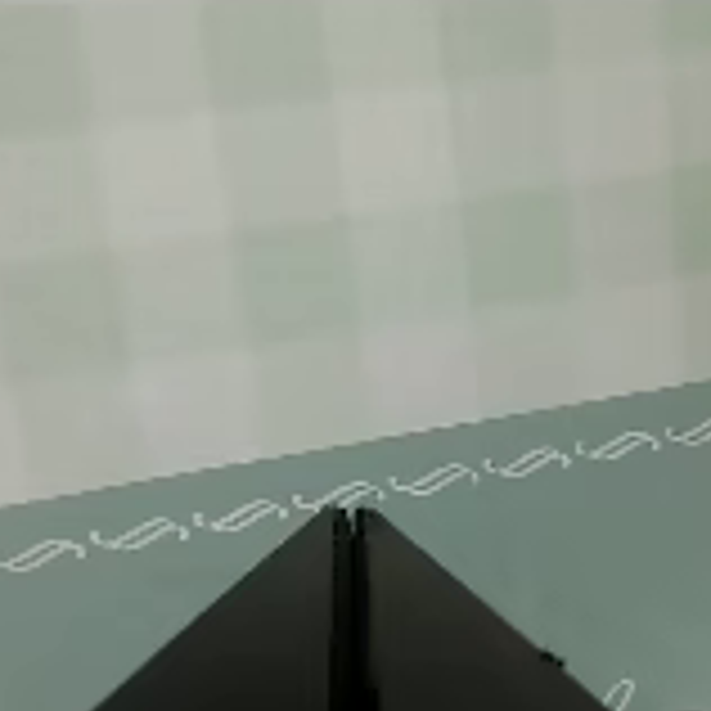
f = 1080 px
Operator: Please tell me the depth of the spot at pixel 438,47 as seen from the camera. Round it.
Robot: approx. 37 cm
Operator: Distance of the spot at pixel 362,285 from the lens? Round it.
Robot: approx. 37 cm
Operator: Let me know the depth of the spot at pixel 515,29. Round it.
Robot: approx. 37 cm
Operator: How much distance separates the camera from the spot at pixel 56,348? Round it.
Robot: approx. 36 cm
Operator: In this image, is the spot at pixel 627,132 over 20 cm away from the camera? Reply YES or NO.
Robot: YES
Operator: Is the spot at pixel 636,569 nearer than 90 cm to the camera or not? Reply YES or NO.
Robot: YES
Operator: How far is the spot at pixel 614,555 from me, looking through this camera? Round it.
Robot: approx. 40 cm
